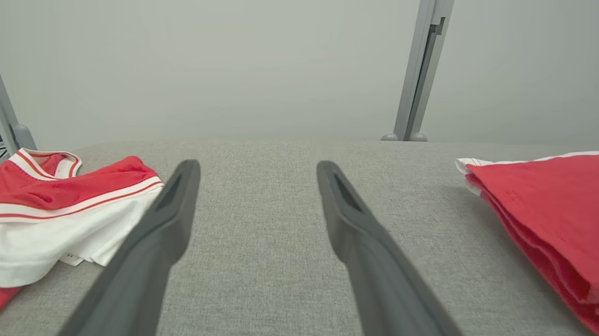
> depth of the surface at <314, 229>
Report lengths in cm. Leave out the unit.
27.5
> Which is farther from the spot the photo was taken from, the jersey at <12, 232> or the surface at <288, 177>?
surface at <288, 177>
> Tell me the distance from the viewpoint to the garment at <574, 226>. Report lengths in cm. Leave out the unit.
22.8
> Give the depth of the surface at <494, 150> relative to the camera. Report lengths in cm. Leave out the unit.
43.8
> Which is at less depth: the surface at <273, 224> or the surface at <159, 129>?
surface at <273, 224>
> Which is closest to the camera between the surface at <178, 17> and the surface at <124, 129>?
surface at <178, 17>
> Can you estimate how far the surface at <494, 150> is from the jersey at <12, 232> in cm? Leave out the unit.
53.6
